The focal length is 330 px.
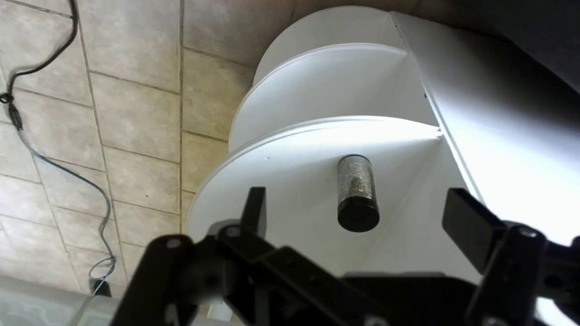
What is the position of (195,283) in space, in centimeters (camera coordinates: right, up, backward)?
(-3.3, -4.0, -11.2)

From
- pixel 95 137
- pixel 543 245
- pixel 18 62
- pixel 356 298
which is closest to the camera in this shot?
pixel 356 298

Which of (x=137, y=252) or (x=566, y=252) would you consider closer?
(x=566, y=252)

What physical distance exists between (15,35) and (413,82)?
4.102 feet

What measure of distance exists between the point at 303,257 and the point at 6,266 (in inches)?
106.24

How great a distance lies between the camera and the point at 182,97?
114.1 cm

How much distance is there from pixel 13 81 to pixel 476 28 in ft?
4.981

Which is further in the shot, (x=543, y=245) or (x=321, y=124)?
(x=321, y=124)

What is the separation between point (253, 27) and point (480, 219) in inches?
37.68

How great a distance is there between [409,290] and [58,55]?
134.9cm

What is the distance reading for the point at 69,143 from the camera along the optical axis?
1339 mm

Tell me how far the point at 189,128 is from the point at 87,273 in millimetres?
1375

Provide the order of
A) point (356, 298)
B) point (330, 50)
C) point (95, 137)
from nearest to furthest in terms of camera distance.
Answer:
point (356, 298) < point (330, 50) < point (95, 137)

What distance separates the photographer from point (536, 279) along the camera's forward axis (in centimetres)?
8.6

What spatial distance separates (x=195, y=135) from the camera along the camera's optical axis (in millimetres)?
1235

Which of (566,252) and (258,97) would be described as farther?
(258,97)

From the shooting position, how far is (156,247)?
0.105 metres

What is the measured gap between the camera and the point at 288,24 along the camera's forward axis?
3.117 feet

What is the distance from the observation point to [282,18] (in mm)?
943

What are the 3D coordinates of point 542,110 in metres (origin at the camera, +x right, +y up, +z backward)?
(0.412, 0.089, -0.551)

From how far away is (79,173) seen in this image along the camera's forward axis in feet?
4.721

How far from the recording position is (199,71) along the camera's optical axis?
107.4 centimetres

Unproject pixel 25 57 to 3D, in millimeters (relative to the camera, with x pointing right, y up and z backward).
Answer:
(-901, 360, -1118)
